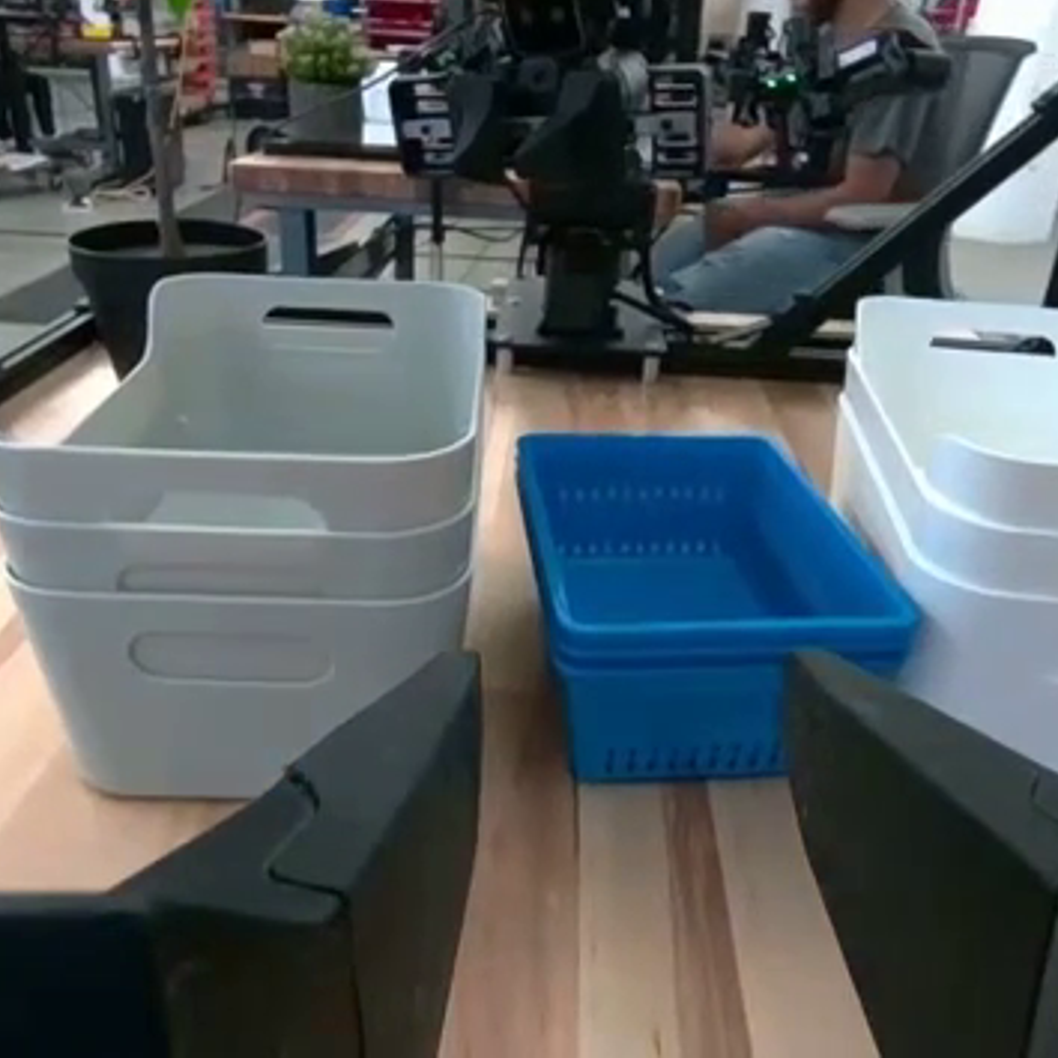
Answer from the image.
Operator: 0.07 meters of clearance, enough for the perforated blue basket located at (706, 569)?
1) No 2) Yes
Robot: 1) No
